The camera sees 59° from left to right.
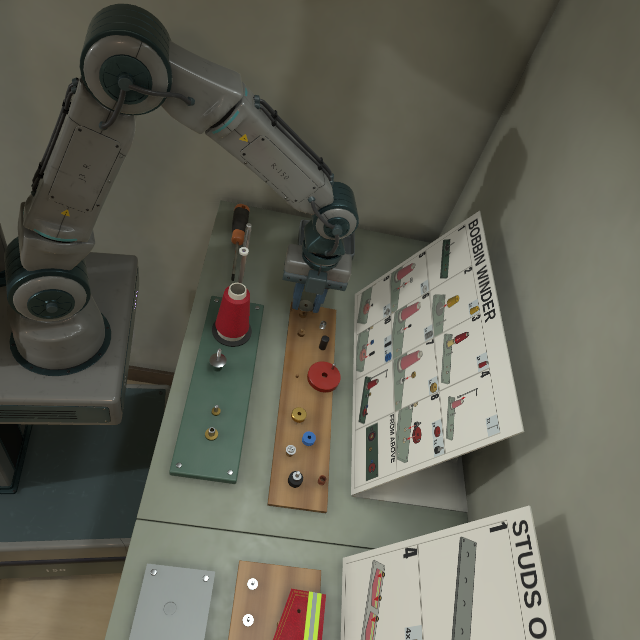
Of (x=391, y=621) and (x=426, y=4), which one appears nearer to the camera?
(x=391, y=621)

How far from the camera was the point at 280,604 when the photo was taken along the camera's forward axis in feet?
2.467

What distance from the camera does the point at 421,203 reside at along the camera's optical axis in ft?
4.007

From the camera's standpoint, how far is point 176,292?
58.59 inches

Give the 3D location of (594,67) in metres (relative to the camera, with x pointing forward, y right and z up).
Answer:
(0.760, 0.370, 0.340)

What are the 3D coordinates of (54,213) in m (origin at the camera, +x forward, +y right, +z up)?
(0.759, -0.358, 0.143)

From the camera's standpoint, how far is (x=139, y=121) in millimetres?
1105

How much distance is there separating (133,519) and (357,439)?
2.247ft

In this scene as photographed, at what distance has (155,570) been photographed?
2.420ft

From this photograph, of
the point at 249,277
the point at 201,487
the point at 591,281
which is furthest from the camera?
the point at 249,277

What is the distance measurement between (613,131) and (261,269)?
663 mm

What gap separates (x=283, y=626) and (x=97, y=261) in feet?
2.499

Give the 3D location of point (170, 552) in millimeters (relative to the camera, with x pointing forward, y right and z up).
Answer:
(768, -204, -317)

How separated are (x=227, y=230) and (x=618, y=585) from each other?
91.3 cm

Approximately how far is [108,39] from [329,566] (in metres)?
0.720

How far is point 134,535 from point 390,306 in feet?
1.833

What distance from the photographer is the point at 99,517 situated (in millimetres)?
1296

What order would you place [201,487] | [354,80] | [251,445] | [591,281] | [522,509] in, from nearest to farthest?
[522,509] → [591,281] → [201,487] → [251,445] → [354,80]

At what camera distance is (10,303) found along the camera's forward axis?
0.838 meters

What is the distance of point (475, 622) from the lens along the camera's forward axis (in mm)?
613

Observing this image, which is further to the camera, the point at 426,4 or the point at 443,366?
the point at 426,4

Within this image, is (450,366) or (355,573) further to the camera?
(450,366)

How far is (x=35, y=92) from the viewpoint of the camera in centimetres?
107.0
